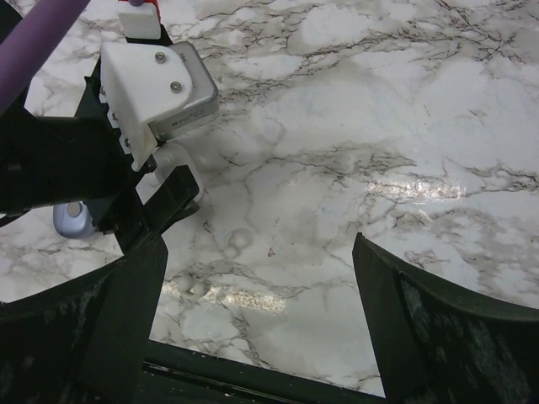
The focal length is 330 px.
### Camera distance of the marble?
~0.302 metres

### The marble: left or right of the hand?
right

